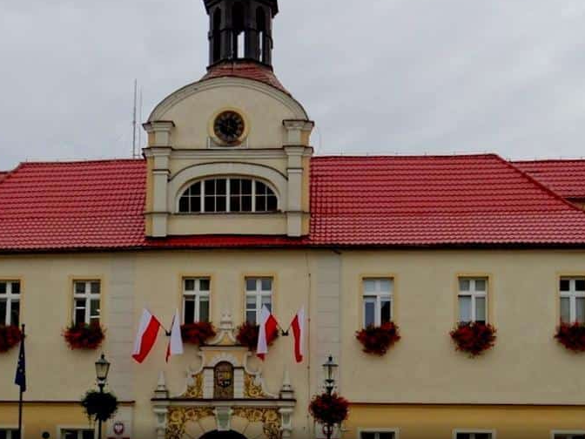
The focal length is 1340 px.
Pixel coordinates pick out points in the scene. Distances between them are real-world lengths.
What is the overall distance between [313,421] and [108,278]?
22.9ft

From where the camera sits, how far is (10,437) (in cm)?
3699

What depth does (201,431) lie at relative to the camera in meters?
36.0

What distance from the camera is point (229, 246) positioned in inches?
1461

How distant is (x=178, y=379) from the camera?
3649 centimetres

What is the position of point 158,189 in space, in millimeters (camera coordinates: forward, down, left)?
(37758, -845, 3788)

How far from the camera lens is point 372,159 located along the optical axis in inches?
1609

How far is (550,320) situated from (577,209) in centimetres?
345

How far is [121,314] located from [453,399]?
9.35 m

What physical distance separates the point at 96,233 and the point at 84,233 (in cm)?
33

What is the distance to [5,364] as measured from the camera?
1463 inches

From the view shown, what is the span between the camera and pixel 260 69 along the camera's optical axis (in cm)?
4170

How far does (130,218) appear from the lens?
38.7 m

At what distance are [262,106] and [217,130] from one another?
4.77ft

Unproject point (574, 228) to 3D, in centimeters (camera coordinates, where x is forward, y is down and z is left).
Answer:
(3698, 25, -770)

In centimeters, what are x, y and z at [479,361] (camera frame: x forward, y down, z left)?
(3623, 378, -499)

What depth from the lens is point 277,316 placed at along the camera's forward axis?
36.8m

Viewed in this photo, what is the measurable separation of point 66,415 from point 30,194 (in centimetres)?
729
